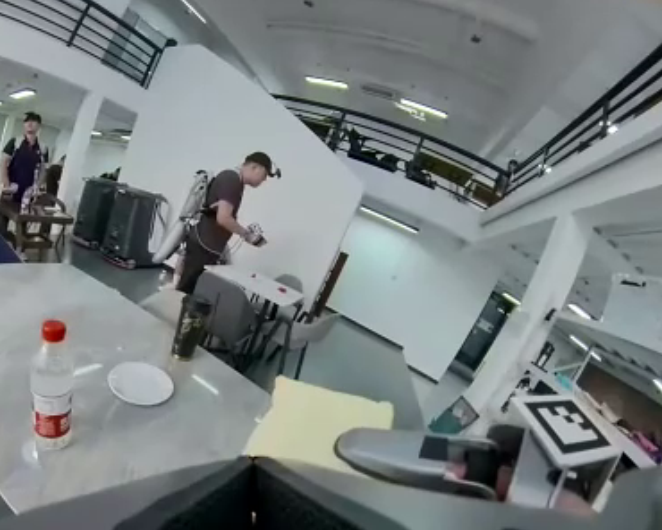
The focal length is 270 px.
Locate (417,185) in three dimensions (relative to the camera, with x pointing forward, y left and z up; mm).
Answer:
(4410, -1368, 1249)

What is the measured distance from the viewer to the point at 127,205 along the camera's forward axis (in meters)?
2.864

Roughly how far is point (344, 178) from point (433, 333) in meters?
3.529

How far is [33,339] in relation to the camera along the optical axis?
37.1 cm

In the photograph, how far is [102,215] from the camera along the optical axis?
298.2 cm

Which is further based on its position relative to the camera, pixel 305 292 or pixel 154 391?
pixel 305 292

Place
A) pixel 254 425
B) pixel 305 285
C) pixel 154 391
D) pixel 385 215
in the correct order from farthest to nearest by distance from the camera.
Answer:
pixel 385 215 > pixel 305 285 > pixel 254 425 > pixel 154 391

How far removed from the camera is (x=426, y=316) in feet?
17.075

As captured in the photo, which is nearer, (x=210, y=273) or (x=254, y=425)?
(x=254, y=425)

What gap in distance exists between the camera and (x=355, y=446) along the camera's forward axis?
15.8 cm

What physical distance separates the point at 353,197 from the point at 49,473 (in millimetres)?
3278

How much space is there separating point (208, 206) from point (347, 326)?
3.919 metres

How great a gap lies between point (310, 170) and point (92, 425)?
3.236 meters

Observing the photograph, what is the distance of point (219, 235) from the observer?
75.96 inches

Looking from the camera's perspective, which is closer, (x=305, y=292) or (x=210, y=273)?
(x=210, y=273)

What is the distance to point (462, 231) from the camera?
438.7 centimetres

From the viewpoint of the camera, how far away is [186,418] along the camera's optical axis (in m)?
0.453

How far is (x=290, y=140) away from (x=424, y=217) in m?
2.358

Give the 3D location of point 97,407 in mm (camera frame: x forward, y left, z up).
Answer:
(336, 433, -260)

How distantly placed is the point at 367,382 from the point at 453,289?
9.367 feet

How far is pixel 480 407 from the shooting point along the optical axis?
2013mm

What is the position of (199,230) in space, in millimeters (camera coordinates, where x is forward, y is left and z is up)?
(1840, 939, 288)

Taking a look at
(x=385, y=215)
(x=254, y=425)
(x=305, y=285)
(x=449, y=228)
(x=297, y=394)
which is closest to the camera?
(x=297, y=394)
